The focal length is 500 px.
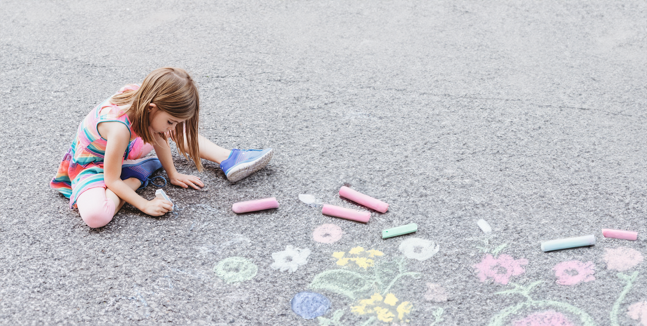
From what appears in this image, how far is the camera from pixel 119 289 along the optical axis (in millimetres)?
1878

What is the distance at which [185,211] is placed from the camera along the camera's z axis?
2.29 meters

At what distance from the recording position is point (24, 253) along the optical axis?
2.04m

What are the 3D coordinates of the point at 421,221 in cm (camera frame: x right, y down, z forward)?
(43, 26, 222)

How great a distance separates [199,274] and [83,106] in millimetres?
1724

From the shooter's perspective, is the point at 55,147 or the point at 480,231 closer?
the point at 480,231

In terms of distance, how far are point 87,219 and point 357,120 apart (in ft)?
5.14

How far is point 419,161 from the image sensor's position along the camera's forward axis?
2627 mm

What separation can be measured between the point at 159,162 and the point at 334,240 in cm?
103

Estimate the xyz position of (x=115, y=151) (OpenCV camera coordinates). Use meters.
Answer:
(-0.87, -0.05, 2.09)

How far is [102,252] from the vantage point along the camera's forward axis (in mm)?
2045

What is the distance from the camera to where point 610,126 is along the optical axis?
9.52 feet

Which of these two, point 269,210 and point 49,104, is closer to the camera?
point 269,210

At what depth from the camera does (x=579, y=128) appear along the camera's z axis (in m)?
2.89

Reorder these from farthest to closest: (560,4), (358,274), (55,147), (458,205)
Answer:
(560,4), (55,147), (458,205), (358,274)

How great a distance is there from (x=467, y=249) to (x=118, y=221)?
59.5 inches

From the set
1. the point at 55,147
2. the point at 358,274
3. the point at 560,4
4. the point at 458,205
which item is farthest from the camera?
the point at 560,4

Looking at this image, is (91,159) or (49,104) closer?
(91,159)

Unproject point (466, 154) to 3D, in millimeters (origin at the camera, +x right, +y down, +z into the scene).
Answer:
(765, -45, 2672)

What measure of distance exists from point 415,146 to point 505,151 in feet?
1.57

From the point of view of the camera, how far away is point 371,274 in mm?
1958

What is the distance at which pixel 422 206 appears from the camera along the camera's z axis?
2.31m

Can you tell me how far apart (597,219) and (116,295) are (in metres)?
2.03
